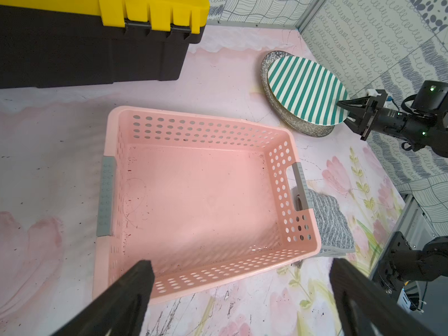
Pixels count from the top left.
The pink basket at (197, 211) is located 0.231 m from the end effector's fingertips.
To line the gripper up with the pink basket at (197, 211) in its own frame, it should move 0.073 m left and 0.120 m down.
